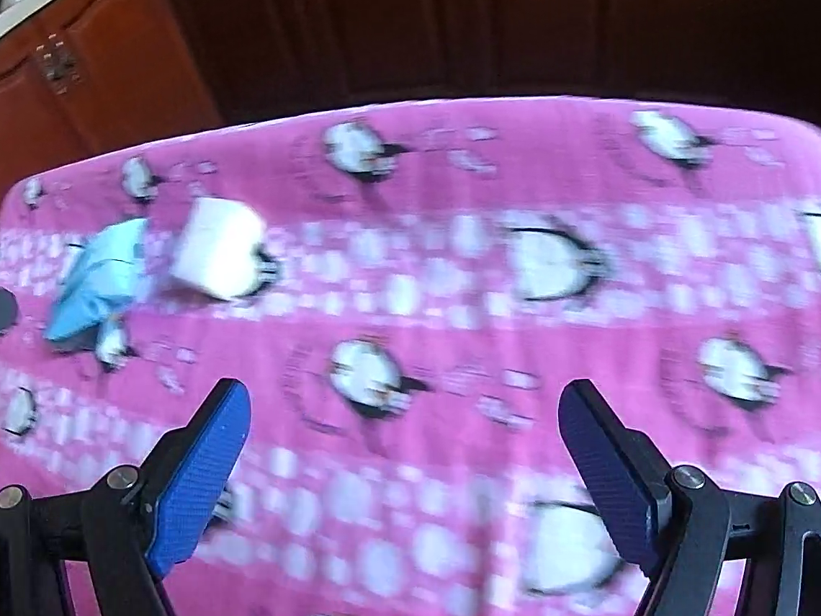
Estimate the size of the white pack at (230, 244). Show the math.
Physical size: about 6.3 cm
Edge pixels: (210, 298), (247, 204)
Size in pixels = sqrt((247 - 210)^2 + (298 - 204)^2) = 101 px
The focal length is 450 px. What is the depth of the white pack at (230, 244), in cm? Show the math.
Distance = focal length * physical size / size in pixels = 450 * 6.3 / 101 = 28.1 cm
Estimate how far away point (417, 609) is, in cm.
14.5
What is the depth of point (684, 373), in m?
0.183
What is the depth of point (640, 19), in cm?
84.0
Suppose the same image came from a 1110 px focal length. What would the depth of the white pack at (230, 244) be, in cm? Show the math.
Distance = focal length * physical size / size in pixels = 1110 * 6.3 / 101 = 69.2 cm
